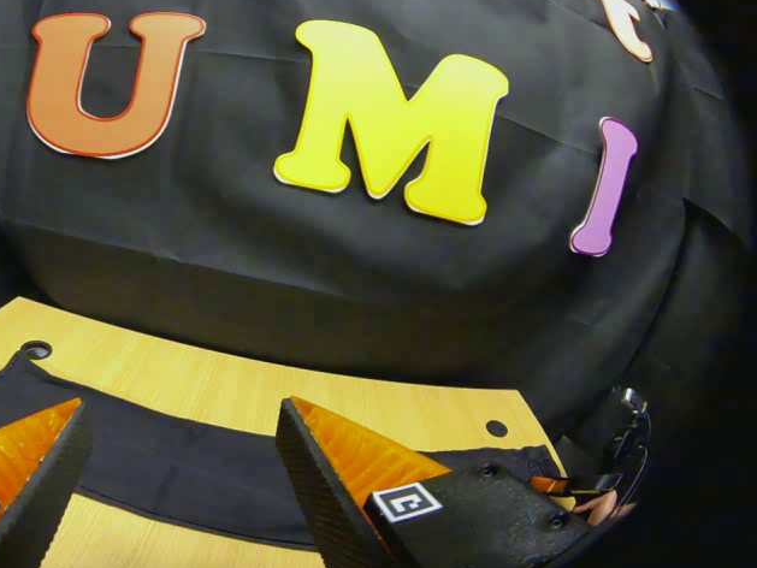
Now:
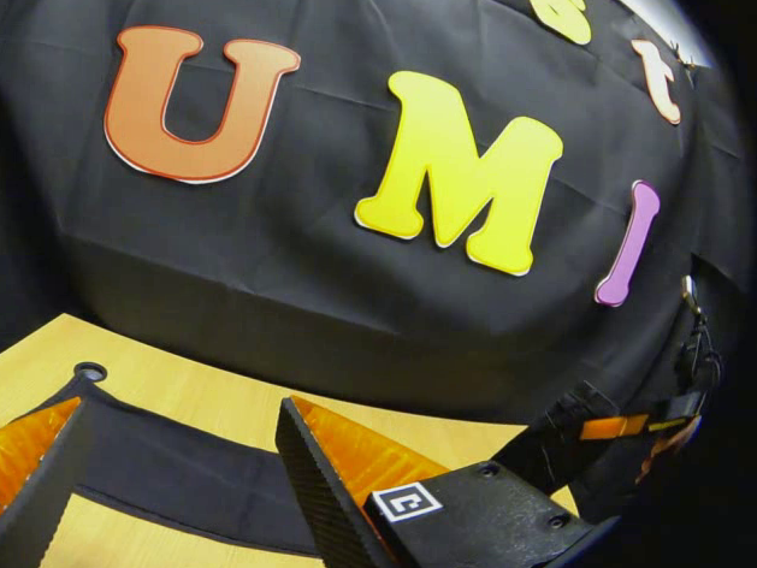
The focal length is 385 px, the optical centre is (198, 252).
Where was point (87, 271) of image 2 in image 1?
[31, 254]
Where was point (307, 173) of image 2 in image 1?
[222, 136]
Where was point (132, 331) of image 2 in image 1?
[82, 308]
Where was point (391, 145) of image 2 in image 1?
[305, 96]
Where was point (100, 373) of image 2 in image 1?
[45, 351]
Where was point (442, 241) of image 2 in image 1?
[375, 192]
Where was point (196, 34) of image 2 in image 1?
[103, 15]
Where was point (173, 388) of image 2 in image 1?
[116, 361]
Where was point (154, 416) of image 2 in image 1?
[99, 395]
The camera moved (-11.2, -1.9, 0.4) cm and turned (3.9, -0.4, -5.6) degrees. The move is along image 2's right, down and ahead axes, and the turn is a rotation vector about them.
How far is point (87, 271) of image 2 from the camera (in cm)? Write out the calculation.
Same point in image 1: (31, 254)
Lens distortion: too large to triangulate
Estimated depth ≈ 68.6 cm
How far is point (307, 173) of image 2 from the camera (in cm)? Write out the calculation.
Same point in image 1: (222, 136)
Lens distortion: too large to triangulate
Estimated depth ≈ 56.1 cm
